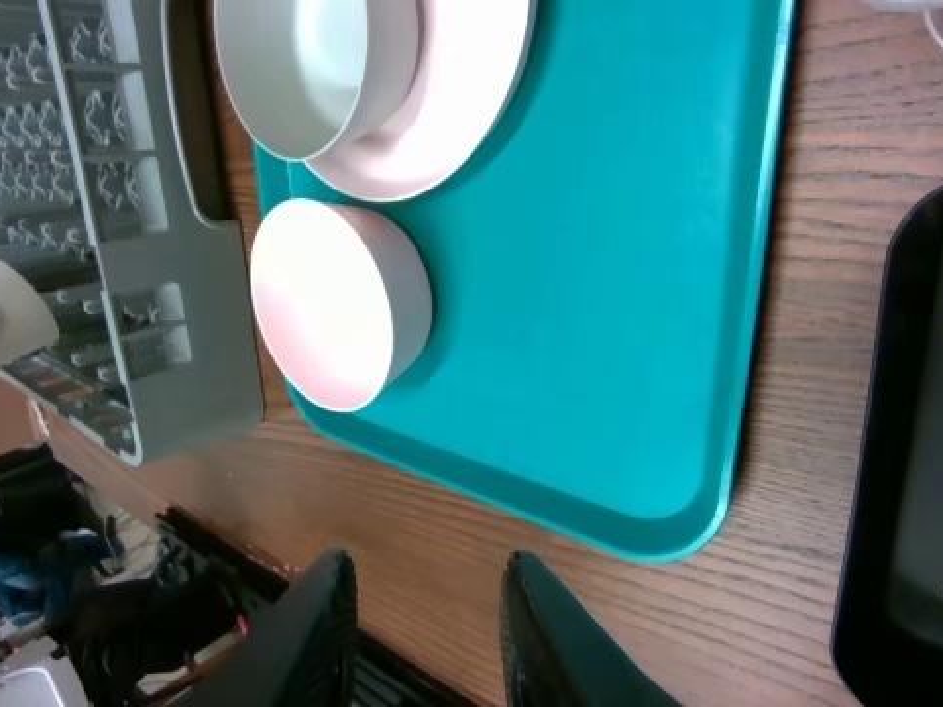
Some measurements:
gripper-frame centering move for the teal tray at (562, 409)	68 millimetres right, 88 millimetres down
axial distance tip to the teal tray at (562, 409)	207 millimetres
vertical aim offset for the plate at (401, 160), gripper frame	25 millimetres up
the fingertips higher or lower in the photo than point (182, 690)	higher
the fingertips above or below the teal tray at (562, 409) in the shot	below
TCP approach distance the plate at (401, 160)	265 millimetres
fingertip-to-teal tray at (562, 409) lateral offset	68 millimetres right
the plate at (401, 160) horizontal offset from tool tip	13 millimetres left
